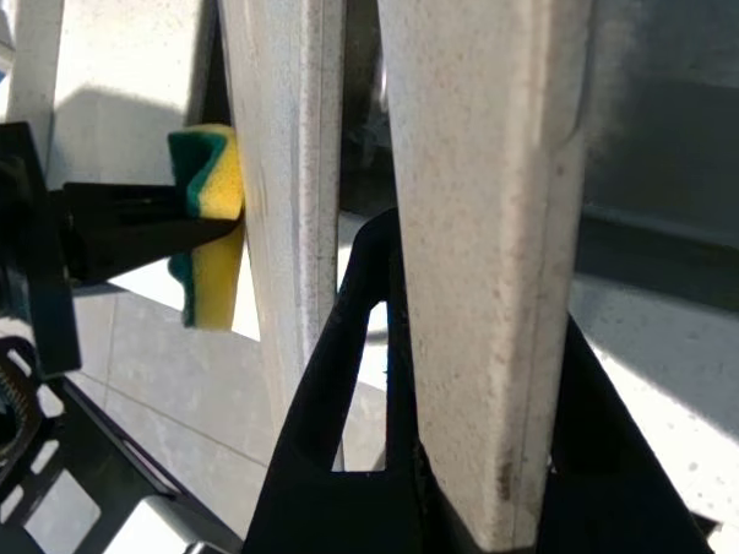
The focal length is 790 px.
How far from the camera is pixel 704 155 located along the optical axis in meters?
0.57

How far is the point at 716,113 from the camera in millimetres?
567

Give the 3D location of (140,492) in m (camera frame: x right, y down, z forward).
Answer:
(-0.171, 0.159, 0.587)

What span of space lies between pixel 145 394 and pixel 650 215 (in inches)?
60.46

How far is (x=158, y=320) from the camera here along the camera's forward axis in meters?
1.84

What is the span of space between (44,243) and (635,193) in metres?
0.44

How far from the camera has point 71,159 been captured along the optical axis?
2.122 ft

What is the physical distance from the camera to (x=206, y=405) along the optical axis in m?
1.79

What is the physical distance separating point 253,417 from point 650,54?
51.17 inches

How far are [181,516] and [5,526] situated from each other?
6.73 inches

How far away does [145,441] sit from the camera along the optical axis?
6.211 ft

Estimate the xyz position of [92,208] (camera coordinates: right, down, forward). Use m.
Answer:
(-0.117, -0.029, 0.330)

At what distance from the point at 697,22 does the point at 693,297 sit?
0.26m

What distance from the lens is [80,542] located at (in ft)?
1.97

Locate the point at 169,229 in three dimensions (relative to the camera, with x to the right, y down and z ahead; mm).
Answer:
(-85, -20, 334)

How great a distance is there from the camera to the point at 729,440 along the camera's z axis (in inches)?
15.05

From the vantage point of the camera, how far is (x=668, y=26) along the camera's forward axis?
57.8 cm

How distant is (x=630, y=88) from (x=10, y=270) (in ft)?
1.53
